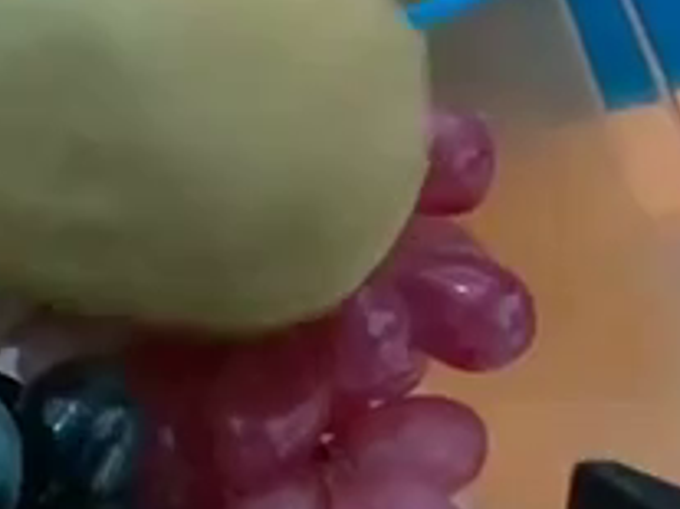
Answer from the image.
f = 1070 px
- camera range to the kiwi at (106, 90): 10 centimeters
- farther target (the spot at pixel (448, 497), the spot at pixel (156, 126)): the spot at pixel (448, 497)
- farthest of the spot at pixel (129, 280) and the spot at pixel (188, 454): the spot at pixel (188, 454)
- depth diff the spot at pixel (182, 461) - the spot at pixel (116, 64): 4 centimeters
